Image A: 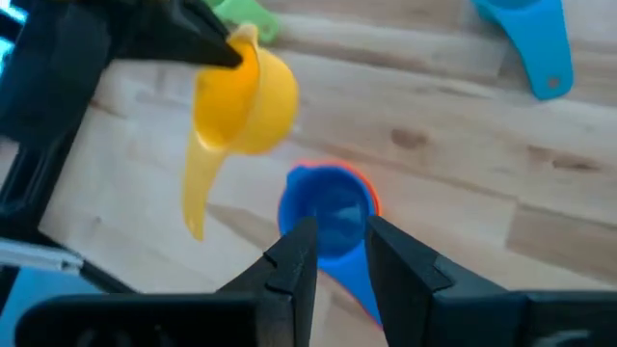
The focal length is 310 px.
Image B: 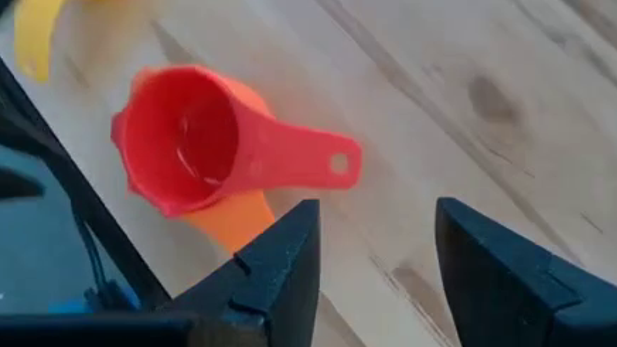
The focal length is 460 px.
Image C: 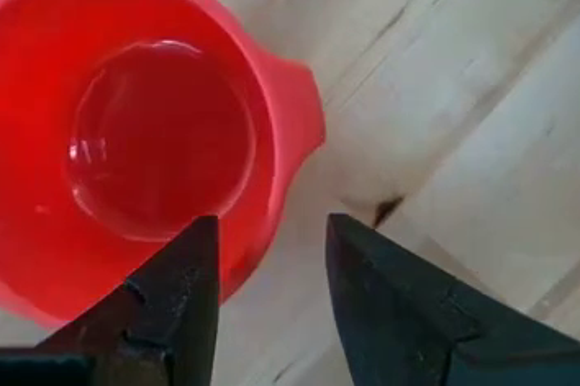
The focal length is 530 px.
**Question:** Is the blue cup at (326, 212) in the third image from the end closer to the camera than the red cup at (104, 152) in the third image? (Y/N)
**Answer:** N

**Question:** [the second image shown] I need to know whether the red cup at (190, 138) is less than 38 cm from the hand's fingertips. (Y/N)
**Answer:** Y

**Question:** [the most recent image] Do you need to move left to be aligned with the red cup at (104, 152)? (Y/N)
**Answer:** Y

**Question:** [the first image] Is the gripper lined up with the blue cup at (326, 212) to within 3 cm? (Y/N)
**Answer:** N

